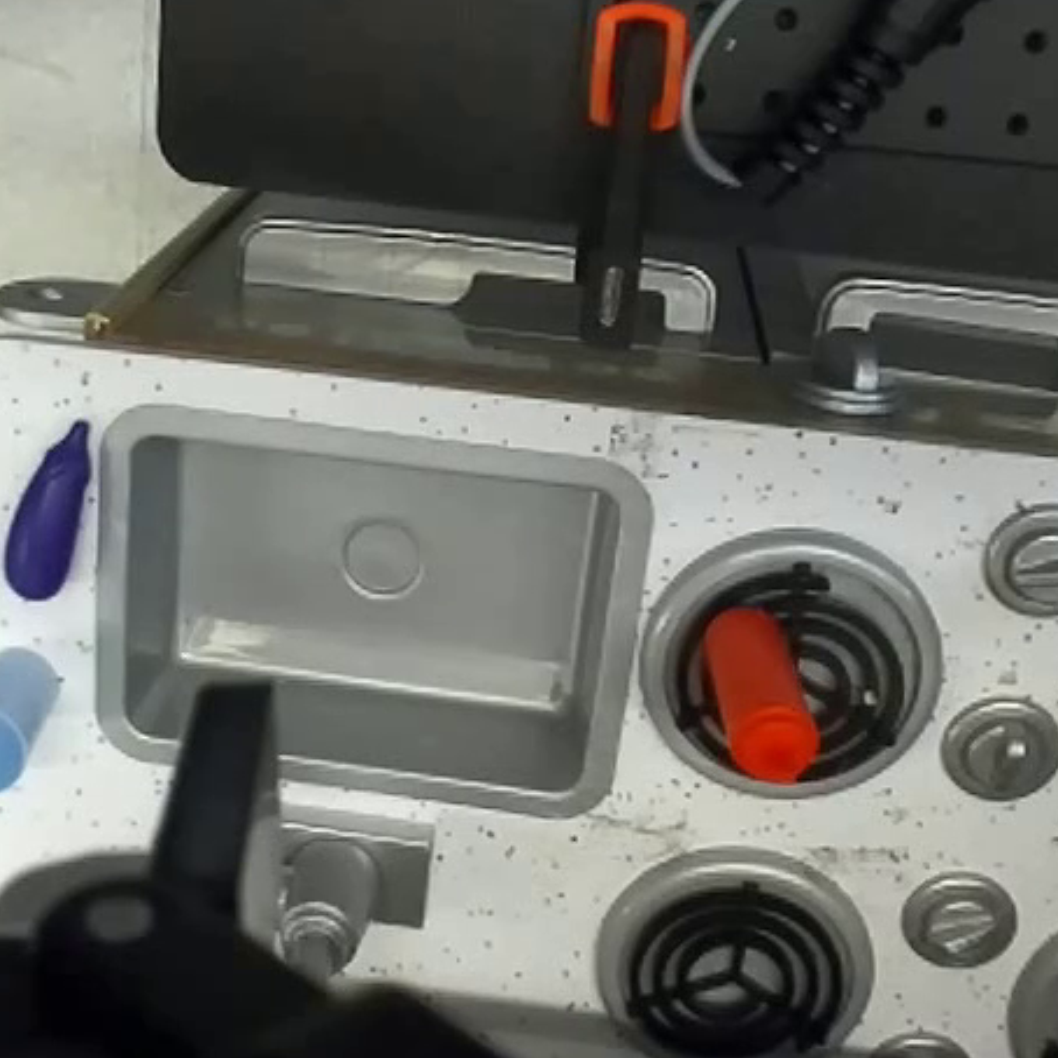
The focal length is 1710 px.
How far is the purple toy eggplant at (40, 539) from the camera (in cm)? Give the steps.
Physical size ≈ 7.7 cm
Opposite edges: (28, 599), (63, 435)
Size in pixels = √((63 - 28)² + (599 - 435)²) = 168 px
Distance = focal length · physical size / size in pixels = 1710 · 7.7 / 168 = 78.4 cm
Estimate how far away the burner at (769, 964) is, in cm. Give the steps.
Physical size ≈ 12.9 cm
Opposite edges: (597, 964), (868, 964)
Size in pixels = 868 - 597 = 271 px
Distance = focal length · physical size / size in pixels = 1710 · 12.9 / 271 = 81.4 cm
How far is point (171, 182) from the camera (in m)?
1.286
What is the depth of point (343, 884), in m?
0.799
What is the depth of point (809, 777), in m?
0.794
